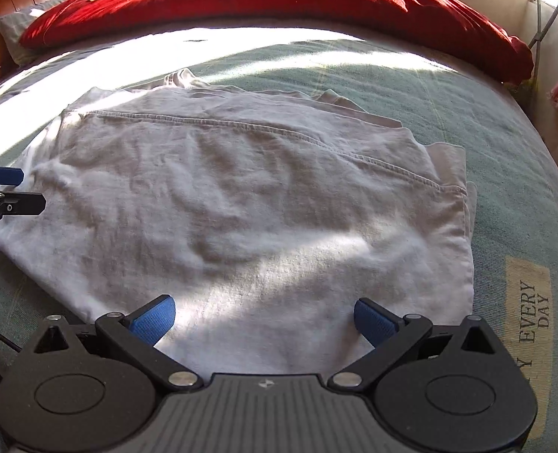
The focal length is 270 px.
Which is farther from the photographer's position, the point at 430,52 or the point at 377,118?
the point at 430,52

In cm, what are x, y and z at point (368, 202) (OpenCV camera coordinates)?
(6.3, -1.7, 18.6)

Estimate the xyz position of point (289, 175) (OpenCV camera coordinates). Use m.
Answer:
(0.008, -0.037, 0.196)

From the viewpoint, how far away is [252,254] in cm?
17.1

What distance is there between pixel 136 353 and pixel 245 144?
18.1 centimetres

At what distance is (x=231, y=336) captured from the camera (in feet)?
0.47

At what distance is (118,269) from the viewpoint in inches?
6.25

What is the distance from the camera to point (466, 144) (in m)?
0.26

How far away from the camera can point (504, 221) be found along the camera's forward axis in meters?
0.20

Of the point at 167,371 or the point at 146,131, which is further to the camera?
the point at 146,131

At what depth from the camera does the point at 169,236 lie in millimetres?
175

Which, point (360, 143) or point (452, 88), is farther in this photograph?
point (452, 88)

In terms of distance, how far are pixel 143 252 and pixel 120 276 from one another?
2.3 centimetres

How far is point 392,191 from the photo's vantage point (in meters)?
0.19

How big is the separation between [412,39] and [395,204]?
0.56m

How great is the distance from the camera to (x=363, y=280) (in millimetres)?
162

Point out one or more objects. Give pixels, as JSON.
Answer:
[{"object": "beige printed label", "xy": [529, 314]}]

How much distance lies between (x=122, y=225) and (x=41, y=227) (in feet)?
0.31
